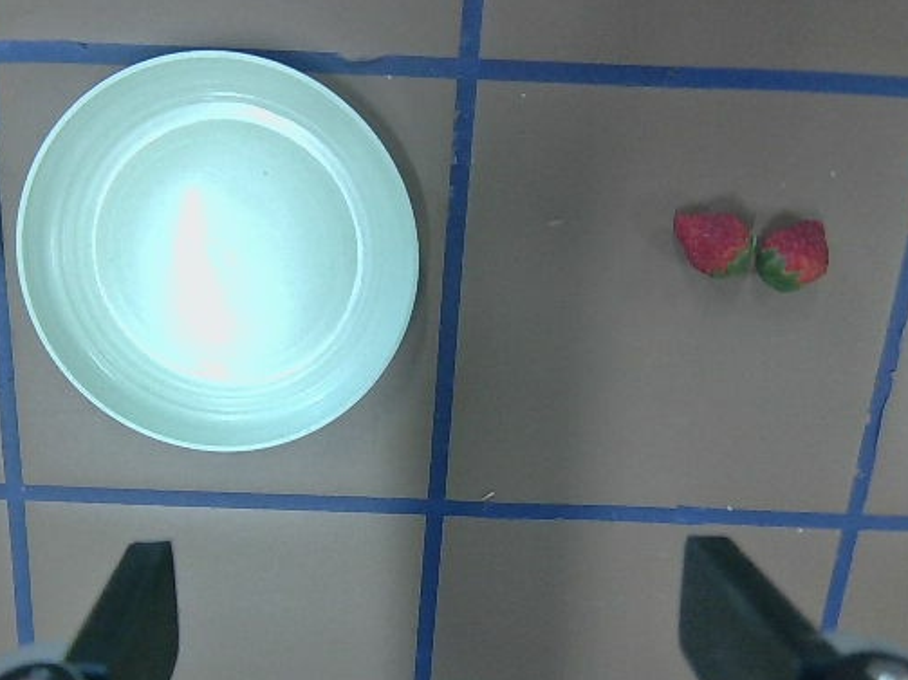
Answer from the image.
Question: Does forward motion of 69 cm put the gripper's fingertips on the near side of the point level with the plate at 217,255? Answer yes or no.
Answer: No.

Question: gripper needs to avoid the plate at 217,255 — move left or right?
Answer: Right.

